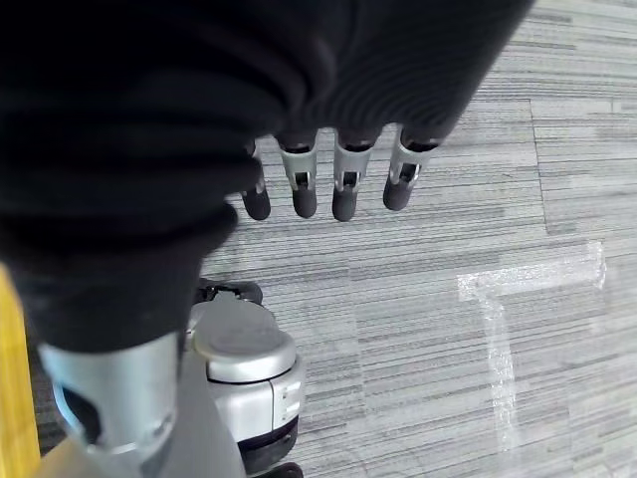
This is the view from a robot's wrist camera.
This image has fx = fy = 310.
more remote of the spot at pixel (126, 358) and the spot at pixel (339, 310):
spot at pixel (339, 310)
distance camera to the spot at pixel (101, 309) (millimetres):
60
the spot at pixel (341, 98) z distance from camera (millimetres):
75
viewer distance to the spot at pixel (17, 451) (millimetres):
324
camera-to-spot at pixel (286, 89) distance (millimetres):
59
